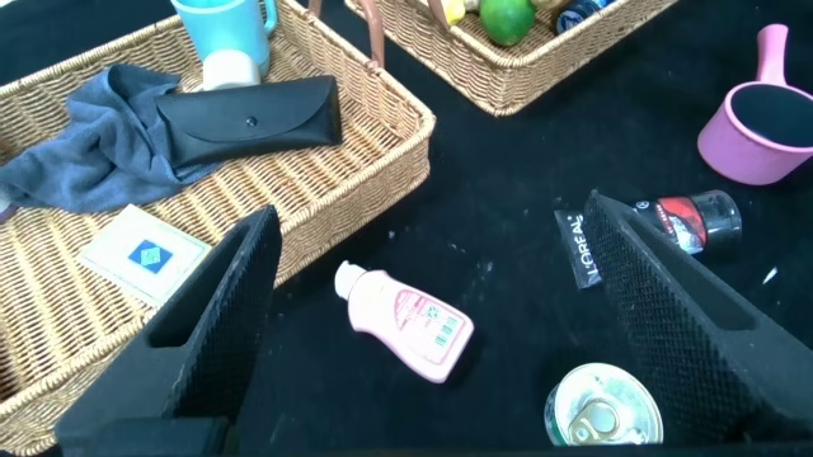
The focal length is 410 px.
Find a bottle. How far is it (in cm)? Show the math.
Location: (424, 330)
Edge pixels: (335, 281), (459, 354)
Size in the image = √((459 - 335)² + (354 - 281)²) = 144 px
Physical size ≈ 11.0 cm
Distance from the camera = focal length · physical size / size in the image = 410 · 11.0 / 144 = 31.3 cm
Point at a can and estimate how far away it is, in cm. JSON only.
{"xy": [602, 411], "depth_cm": 26.2}
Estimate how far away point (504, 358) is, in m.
0.31
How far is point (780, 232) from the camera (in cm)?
36.2
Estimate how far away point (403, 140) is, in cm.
40.7
